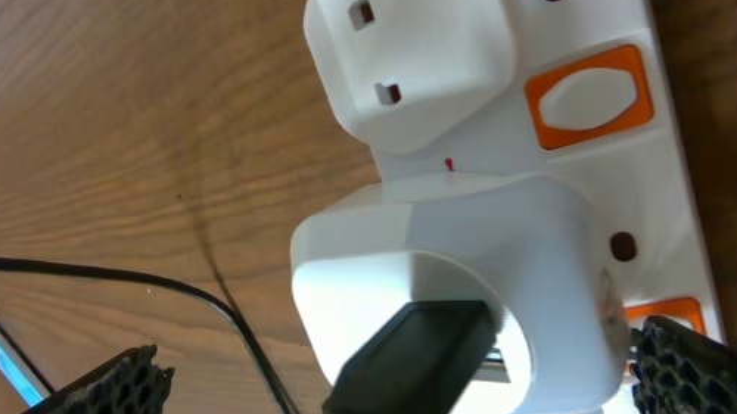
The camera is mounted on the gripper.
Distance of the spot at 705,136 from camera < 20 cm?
Yes
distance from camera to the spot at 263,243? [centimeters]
It's about 20.3 cm away.
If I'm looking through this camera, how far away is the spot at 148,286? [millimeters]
The spot at 148,286 sits about 274 mm away.
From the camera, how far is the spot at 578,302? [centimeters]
It's about 7.5 cm away.
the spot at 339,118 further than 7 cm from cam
Yes
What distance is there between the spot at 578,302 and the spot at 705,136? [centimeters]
5.7 cm
